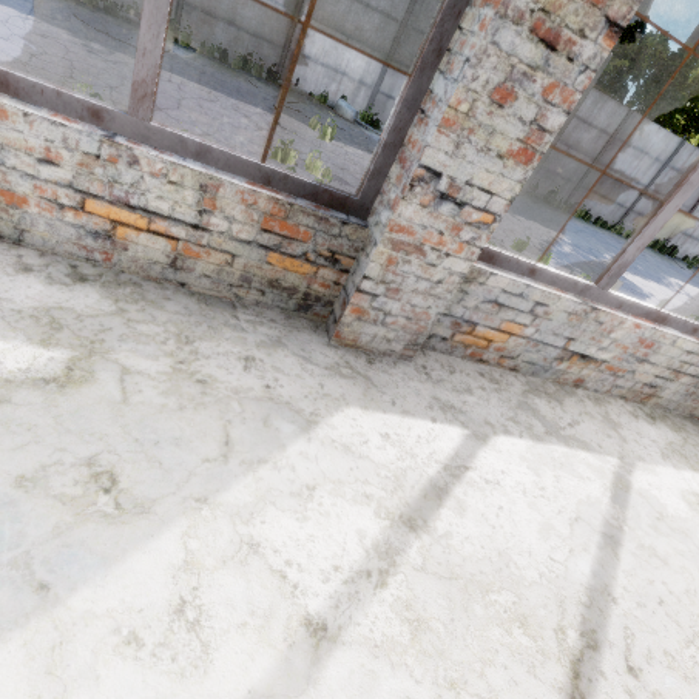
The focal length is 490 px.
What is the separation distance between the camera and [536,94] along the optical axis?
2.41m

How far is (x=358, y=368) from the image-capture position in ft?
9.95

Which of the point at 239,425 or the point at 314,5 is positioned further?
the point at 314,5

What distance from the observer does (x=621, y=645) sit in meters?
2.18

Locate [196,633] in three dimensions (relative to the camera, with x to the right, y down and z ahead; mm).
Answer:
(-482, 896, 1496)

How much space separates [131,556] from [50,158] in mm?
1906

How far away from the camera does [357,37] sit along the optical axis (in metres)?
15.2

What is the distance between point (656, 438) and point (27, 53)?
10692 mm

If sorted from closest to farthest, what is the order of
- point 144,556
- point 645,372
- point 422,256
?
1. point 144,556
2. point 422,256
3. point 645,372

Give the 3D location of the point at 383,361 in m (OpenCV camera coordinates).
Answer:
(0.21, 0.09, 3.21)

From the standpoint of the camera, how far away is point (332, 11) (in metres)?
14.7

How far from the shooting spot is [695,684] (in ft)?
7.18

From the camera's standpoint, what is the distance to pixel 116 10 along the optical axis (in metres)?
13.1

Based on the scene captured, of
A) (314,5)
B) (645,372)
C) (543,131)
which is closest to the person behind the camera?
(543,131)

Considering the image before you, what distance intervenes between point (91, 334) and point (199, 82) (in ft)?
37.3

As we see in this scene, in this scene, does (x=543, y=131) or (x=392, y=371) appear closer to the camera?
(x=543, y=131)

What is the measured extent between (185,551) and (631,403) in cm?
408

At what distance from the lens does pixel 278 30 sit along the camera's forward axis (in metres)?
14.8

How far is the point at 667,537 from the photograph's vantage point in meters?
3.00

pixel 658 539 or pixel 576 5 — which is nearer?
pixel 576 5

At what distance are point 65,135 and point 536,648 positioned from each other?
10.1 feet

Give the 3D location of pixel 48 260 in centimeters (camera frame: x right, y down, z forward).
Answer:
(-160, -47, 260)

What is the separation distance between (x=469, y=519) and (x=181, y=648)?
57.8 inches
